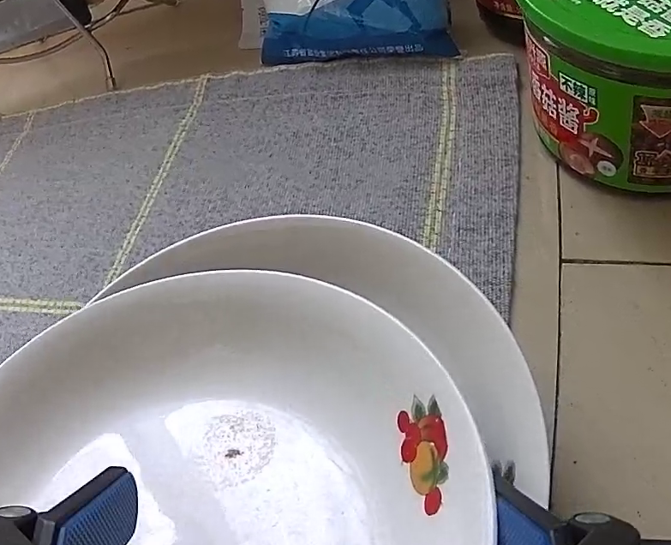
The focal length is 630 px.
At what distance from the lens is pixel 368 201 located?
0.270 meters

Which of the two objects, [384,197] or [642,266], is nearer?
[642,266]

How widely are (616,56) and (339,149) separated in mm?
142

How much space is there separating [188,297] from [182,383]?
0.077ft

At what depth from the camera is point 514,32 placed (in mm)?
302

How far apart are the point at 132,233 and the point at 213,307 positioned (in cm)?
15.5

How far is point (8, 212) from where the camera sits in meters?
0.353

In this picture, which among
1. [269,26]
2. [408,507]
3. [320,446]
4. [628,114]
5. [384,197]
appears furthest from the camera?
[269,26]

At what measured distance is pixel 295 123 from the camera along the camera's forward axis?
1.031 ft

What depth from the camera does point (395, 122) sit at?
294 mm

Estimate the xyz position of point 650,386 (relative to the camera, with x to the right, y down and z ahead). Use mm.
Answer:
(105, 36, 192)

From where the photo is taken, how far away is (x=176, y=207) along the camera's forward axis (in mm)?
303

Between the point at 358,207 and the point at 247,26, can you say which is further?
the point at 247,26

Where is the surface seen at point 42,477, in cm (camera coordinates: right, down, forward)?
(-8.6, 5.9, 16.6)

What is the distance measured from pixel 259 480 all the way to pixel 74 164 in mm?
271

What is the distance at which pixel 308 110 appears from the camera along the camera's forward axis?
318 mm

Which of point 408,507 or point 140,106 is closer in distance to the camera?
point 408,507

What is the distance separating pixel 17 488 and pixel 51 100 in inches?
13.27

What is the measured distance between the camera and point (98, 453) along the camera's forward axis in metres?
0.168

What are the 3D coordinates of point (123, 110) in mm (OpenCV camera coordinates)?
(-130, -103, 375)

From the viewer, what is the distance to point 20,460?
0.542 ft

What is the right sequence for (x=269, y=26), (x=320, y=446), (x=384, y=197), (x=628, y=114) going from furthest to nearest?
(x=269, y=26), (x=384, y=197), (x=628, y=114), (x=320, y=446)

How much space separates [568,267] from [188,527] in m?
0.160
